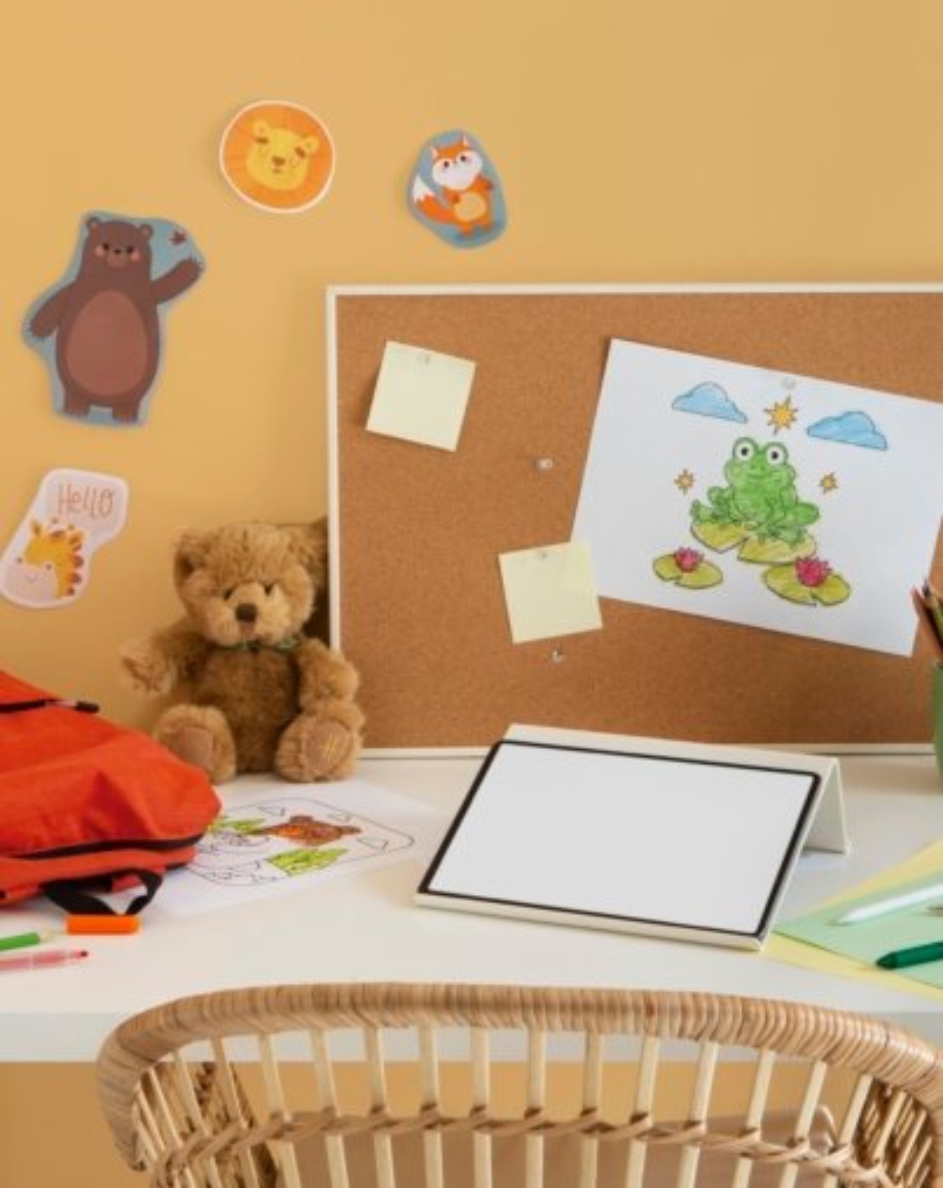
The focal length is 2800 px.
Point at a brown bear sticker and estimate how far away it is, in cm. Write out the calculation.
Pixel: (111, 314)
Edge pixels: (73, 415), (148, 220)
Size in pixels = sqrt((148 - 73)**2 + (415 - 220)**2) = 209 px
Physical size ~ 17.7 cm
Depth = focal length * physical size / size in pixels = 2800 * 17.7 / 209 = 237.1 cm
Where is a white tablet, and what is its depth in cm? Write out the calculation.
Pixel: (628, 843)
Edge pixels: (445, 843), (801, 843)
Size in pixels = 801 - 445 = 356 px
Physical size ~ 26.0 cm
Depth = focal length * physical size / size in pixels = 2800 * 26.0 / 356 = 204.5 cm
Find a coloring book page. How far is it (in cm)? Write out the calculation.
Pixel: (298, 840)
Edge pixels: (167, 878), (445, 814)
Size in pixels = sqrt((445 - 167)**2 + (878 - 814)**2) = 285 px
Physical size ~ 22.0 cm
Depth = focal length * physical size / size in pixels = 2800 * 22.0 / 285 = 216.1 cm
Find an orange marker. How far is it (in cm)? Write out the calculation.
Pixel: (101, 924)
Edge pixels: (66, 924), (139, 924)
Size in pixels = 139 - 66 = 73 px
Physical size ~ 5.1 cm
Depth = focal length * physical size / size in pixels = 2800 * 5.1 / 73 = 195.6 cm
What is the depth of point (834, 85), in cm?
236.0
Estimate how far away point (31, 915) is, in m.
2.017
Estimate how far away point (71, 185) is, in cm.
236.7
